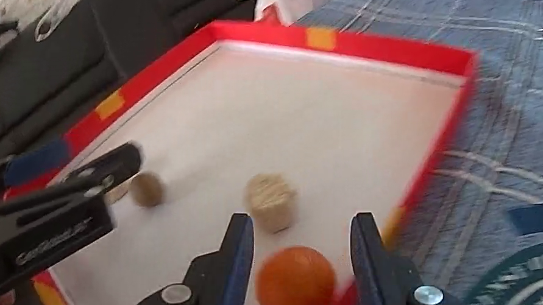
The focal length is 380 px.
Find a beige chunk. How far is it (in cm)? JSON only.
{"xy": [271, 198], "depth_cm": 17.3}
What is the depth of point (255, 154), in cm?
23.7
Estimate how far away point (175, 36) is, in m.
1.004
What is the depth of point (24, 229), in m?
0.110
